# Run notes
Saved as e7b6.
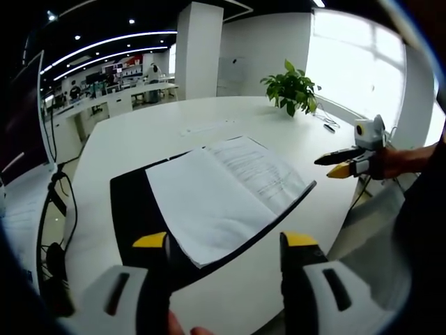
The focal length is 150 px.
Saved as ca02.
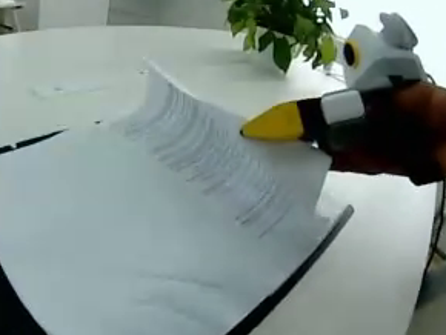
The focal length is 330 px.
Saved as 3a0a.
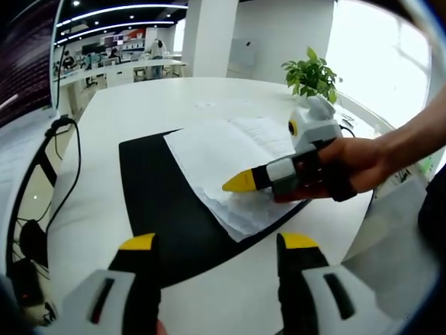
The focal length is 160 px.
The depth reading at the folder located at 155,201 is 23 cm.
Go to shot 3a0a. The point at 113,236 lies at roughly 17 cm from the camera.
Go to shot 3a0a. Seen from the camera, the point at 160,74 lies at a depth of 373 cm.
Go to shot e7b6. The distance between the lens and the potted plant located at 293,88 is 76 cm.
